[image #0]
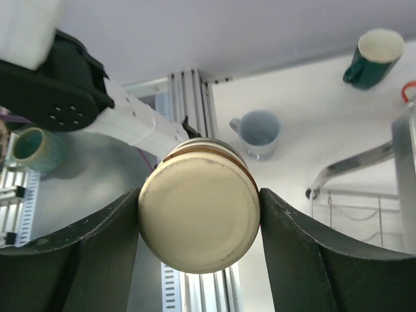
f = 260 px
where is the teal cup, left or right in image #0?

Left.

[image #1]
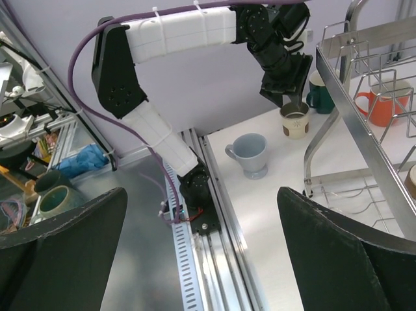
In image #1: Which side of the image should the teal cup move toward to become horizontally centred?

Left.

